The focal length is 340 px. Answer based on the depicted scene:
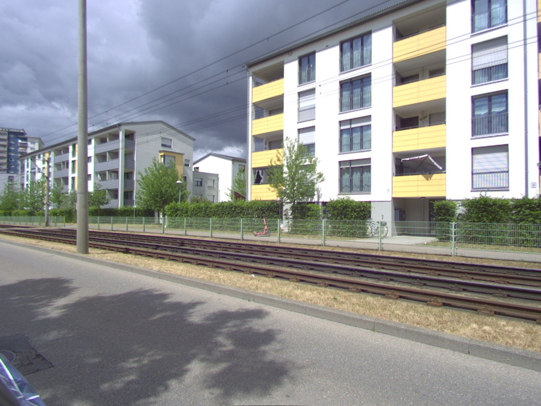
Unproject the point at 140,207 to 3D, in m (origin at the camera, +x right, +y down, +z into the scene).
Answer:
(-18.73, 0.68, 48.78)

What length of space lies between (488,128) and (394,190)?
23.1 ft

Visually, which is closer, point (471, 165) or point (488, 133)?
point (471, 165)

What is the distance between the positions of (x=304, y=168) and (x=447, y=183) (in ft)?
28.9

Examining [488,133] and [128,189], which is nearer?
[488,133]

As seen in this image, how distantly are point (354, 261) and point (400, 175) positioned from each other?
1293 centimetres

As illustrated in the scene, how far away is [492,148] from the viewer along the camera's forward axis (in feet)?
56.8

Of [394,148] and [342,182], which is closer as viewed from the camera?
[394,148]

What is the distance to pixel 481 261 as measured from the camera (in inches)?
414

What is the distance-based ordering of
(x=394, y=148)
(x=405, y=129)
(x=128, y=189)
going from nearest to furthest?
1. (x=394, y=148)
2. (x=405, y=129)
3. (x=128, y=189)

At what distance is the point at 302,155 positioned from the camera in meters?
23.4

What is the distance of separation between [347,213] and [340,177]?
469cm

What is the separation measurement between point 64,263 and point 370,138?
18.4 metres

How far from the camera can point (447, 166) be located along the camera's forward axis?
20.6 m

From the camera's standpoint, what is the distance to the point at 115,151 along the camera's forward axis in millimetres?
48176

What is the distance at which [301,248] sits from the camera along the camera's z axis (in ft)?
49.5

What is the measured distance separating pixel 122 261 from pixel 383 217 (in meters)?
15.6

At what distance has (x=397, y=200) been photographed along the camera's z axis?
2122 cm

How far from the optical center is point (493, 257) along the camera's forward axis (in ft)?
38.0

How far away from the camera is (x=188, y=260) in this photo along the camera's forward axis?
12219 millimetres

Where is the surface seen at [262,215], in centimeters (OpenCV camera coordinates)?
(-57, 86, 2341)

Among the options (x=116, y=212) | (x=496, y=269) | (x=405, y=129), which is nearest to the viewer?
(x=496, y=269)

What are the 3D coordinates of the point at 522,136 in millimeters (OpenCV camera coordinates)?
(12376, -3187, 16518)
